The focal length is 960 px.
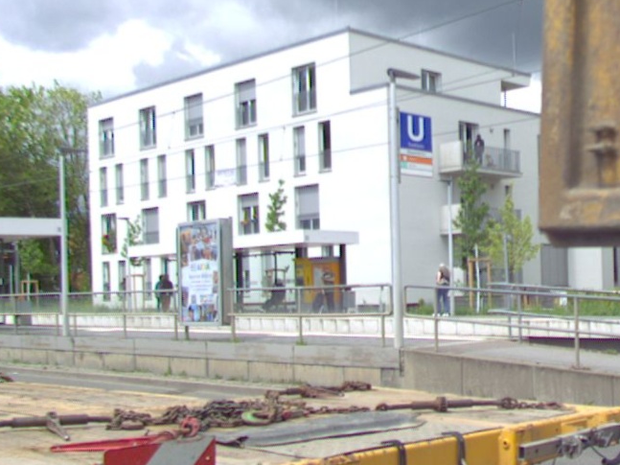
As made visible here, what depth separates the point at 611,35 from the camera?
1.19m

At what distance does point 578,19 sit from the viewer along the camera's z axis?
1202mm

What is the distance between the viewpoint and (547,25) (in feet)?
3.93

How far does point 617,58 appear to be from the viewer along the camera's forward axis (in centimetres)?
118

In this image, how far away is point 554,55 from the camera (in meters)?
1.21

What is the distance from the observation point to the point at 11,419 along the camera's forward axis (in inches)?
212

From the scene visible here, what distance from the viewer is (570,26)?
120 cm

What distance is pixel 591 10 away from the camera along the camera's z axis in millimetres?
1200

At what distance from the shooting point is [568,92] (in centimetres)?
122
